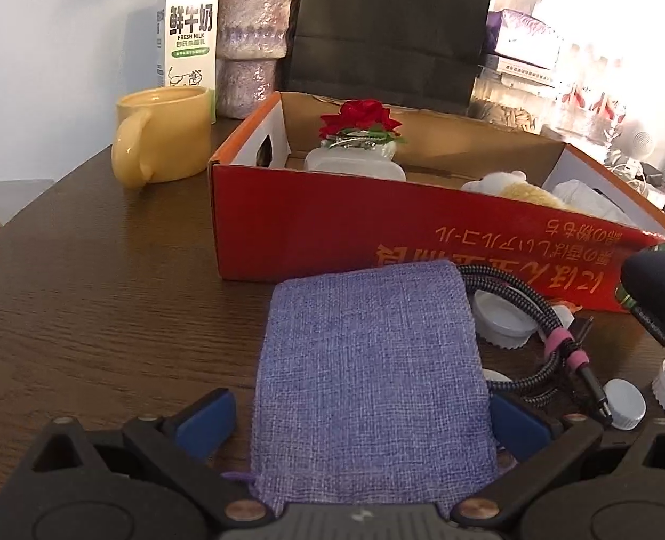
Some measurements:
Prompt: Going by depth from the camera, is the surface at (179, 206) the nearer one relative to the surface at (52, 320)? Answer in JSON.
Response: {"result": false}

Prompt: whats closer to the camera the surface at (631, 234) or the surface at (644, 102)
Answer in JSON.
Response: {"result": "surface at (631, 234)"}

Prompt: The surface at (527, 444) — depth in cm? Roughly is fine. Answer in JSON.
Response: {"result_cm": 10}

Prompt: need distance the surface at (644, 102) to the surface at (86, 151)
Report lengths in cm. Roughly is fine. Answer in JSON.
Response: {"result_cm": 114}

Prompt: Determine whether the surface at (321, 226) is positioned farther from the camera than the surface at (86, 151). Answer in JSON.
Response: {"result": false}

